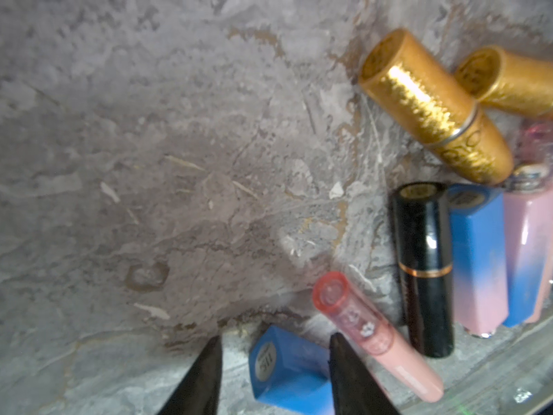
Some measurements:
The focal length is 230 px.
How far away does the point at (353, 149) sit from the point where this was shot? The depth is 8.7 centimeters.
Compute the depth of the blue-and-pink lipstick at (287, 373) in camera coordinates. I'd say 8.3 centimeters.
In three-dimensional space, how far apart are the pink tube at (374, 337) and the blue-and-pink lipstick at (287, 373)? Just about 3.9 centimeters.
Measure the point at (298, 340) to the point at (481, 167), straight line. About 9.4 centimeters, straight-line.
